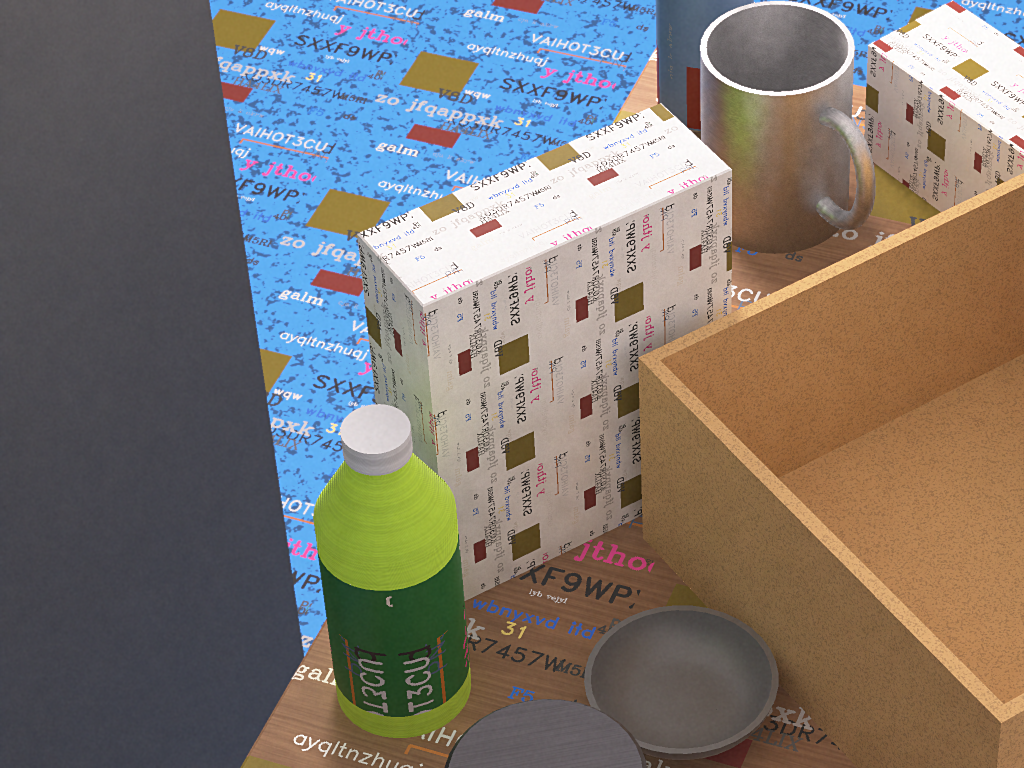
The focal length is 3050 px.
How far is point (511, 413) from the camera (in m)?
1.380
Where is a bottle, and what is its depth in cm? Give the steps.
Pixel: (392, 581)
Opposite edges: (321, 579), (460, 562)
Span in pixels = √((460 - 321)² + (579 - 562)²) = 140 px
Actual span ≈ 6.1 cm
Distance = focal length × actual span / span in pixels = 3050 × 6.1 / 140 = 132.9 cm
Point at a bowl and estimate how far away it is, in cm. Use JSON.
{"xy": [683, 680], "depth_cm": 139.8}
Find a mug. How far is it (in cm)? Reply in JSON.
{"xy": [785, 129], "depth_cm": 155.2}
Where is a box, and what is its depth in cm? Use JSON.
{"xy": [546, 329], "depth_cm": 135.9}
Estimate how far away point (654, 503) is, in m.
1.438
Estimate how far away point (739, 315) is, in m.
1.402
